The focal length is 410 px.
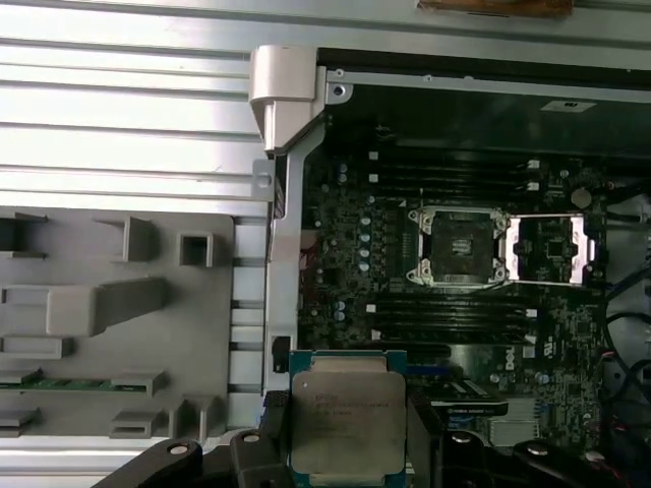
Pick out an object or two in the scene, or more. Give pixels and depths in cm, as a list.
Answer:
- cpu [346,417]: 14.9 cm
- case wall [280,203]: 23.3 cm

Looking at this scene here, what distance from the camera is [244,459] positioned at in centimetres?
9.9

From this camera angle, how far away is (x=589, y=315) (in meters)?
0.381

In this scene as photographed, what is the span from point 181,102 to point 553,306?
0.404 meters

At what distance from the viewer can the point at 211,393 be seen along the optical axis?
1.226ft

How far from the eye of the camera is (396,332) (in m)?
0.368

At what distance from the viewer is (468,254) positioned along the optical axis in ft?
1.224

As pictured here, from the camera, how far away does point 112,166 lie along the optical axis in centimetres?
38.0

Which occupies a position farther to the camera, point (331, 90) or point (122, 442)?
point (122, 442)

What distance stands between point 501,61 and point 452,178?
15.6cm

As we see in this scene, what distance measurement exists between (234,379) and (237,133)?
235mm

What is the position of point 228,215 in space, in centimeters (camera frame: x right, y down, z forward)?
(-9.0, -3.1, 38.1)

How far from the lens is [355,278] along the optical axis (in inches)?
14.53

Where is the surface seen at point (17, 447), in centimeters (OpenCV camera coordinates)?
(-28.1, 18.3, 36.7)

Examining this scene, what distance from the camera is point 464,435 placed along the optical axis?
0.373 ft

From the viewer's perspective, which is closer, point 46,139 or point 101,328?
point 101,328

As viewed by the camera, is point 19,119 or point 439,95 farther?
point 19,119

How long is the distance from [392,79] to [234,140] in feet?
0.675
